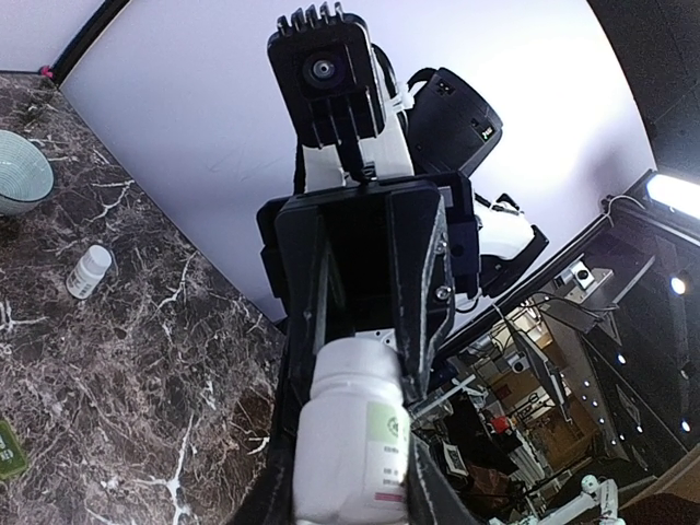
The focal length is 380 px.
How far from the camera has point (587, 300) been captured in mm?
685

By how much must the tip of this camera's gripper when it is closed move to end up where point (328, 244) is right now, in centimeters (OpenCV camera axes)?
(-0.7, -6.2, 5.7)

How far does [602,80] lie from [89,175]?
39.03 inches

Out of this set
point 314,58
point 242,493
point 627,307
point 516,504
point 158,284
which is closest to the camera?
point 314,58

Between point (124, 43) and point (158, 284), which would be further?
point (124, 43)

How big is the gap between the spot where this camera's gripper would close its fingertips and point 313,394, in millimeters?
22

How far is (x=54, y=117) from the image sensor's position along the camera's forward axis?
1.518 feet

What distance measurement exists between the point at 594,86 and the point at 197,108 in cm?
81.1

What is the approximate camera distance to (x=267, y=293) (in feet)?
2.504

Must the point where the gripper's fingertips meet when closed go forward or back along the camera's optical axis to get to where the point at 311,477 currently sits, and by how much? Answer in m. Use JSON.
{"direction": "back", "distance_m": 0.020}

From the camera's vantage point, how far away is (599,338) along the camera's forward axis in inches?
173.27

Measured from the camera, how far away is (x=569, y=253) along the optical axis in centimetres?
74.2

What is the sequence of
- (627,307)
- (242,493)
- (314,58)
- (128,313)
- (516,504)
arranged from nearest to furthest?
(314,58) < (242,493) < (128,313) < (516,504) < (627,307)

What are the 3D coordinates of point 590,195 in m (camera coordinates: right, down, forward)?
(0.558, -0.154, 0.704)

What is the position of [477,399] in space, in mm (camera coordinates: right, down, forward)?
(1413, 1402, 3541)

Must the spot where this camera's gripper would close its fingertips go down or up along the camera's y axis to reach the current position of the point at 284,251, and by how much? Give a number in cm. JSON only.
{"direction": "up", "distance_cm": 5.9}

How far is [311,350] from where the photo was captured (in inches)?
4.20

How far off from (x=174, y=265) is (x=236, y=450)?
0.298m

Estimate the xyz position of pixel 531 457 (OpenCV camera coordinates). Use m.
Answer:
(1.953, 1.986, 3.163)

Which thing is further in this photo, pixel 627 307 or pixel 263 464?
pixel 627 307

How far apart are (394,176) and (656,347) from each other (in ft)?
16.067

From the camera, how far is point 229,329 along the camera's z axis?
0.569m

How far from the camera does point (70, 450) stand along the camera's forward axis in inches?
9.10

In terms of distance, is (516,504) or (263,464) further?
(516,504)

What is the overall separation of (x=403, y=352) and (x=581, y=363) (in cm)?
567.6

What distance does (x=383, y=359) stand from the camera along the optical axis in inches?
3.88

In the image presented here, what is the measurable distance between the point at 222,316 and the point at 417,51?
570mm
